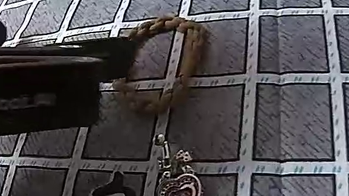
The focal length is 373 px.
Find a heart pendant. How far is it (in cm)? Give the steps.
Location: (179, 193)
Opposite edges: (158, 179), (199, 177)
Size in the image = √((199 − 158)² + (179 − 177)²) = 41 px
Actual size ≈ 1.7 cm
Distance = focal length × actual size / size in the image = 373 × 1.7 / 41 = 15.5 cm
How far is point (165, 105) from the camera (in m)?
0.170
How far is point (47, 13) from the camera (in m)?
0.231
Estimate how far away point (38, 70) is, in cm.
9.2
